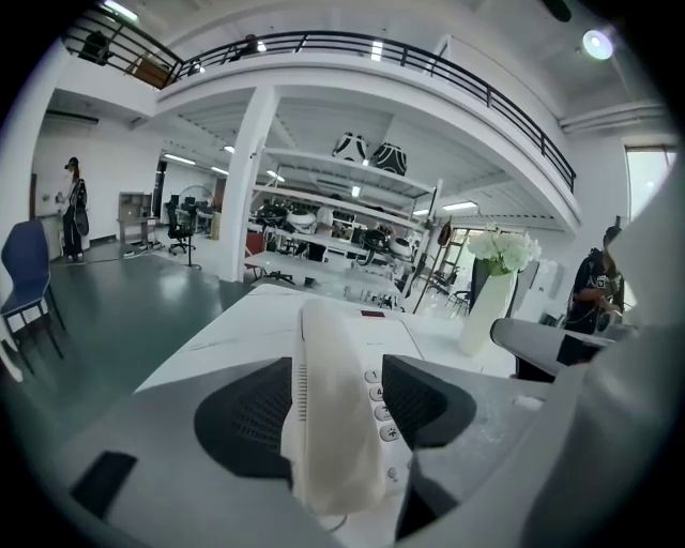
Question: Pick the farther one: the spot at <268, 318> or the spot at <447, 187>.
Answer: The spot at <447, 187>

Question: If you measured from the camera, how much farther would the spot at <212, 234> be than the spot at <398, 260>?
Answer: 2.85 meters

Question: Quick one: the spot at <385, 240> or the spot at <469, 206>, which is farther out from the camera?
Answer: The spot at <469, 206>

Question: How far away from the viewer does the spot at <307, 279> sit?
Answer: 2.74 meters

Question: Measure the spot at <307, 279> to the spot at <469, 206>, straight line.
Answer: 3.56 meters

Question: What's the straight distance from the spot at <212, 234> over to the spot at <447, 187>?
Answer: 6.87 meters

